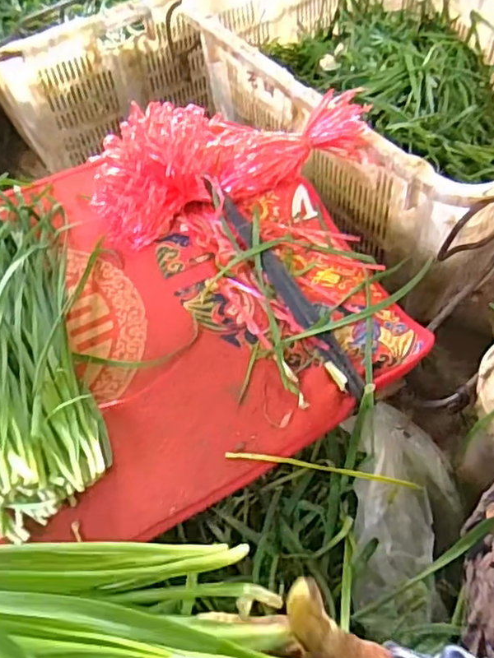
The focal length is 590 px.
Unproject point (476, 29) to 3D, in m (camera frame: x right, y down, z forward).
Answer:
(0.427, -0.559, 1.074)

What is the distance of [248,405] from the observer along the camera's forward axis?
23.61 inches

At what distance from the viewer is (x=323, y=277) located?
2.227 ft

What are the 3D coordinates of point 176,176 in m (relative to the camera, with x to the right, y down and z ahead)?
(-0.081, -0.176, 0.674)

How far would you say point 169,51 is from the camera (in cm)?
110.0

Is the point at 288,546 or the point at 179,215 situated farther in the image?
the point at 179,215

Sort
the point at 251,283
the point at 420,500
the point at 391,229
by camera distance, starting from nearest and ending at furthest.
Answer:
the point at 420,500
the point at 251,283
the point at 391,229

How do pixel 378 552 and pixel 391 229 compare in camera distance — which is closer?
pixel 378 552

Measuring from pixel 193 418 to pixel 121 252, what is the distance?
9.34 inches

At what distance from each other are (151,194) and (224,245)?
10.6cm

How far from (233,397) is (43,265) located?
0.281 m

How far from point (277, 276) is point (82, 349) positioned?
23.2cm

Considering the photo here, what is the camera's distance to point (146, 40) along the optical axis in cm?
107.8

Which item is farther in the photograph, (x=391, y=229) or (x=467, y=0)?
(x=467, y=0)

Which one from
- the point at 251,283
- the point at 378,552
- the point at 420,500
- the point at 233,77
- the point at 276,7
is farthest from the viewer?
the point at 276,7

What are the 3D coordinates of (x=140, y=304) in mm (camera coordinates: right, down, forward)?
(-122, -28, 672)

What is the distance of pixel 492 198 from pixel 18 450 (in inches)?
23.74

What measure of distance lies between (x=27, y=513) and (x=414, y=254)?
2.086 ft

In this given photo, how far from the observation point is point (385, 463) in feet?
1.882

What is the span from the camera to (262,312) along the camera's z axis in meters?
0.656

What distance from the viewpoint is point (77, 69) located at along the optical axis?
1.040 meters

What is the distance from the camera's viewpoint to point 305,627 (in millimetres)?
277

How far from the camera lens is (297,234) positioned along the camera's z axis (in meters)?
0.725
